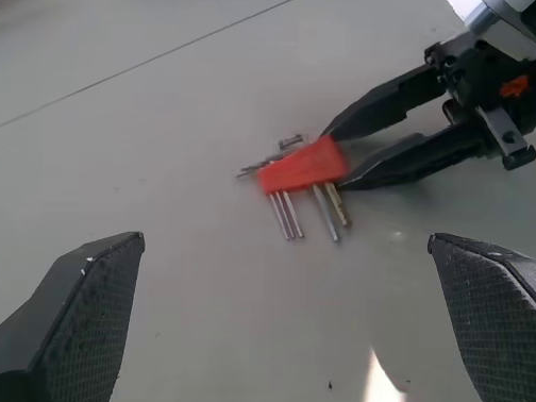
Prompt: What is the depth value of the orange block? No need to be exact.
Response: About 0.24 m

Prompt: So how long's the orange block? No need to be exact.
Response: About 0.05 m

